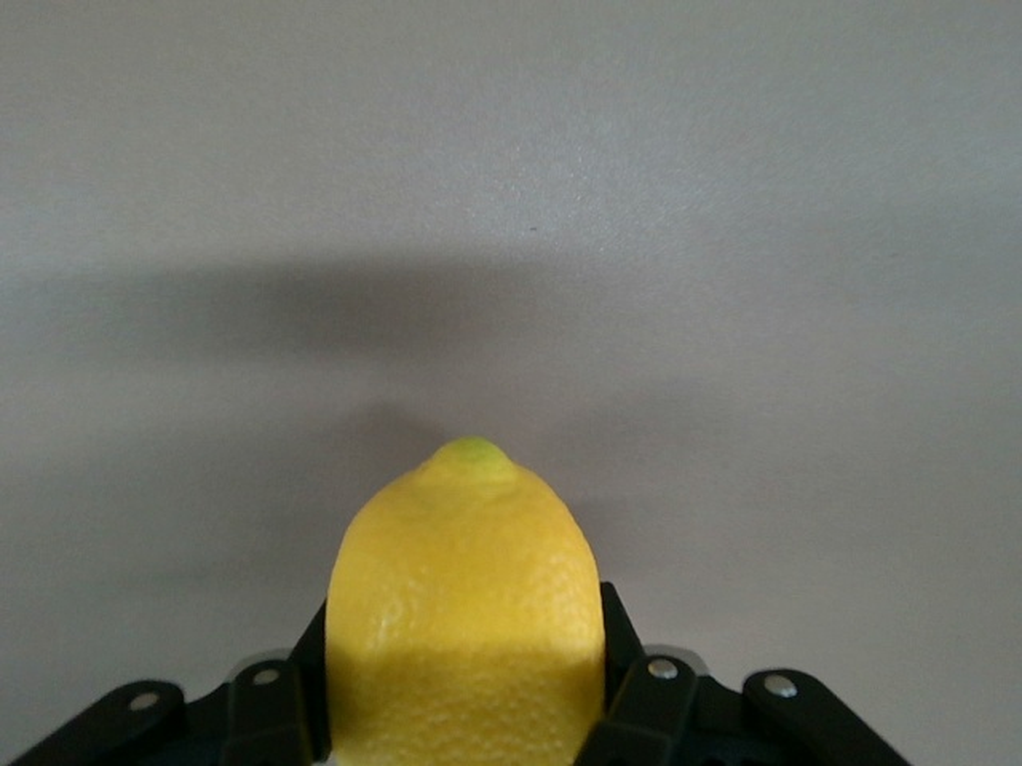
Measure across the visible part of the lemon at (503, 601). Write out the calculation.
True span ≈ 5.6 cm
Endpoints: (328, 601), (599, 601)
Span in pixels = 599 - 328 = 271 px
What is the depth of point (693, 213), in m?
0.18
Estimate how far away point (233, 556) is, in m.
0.20
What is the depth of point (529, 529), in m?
0.13
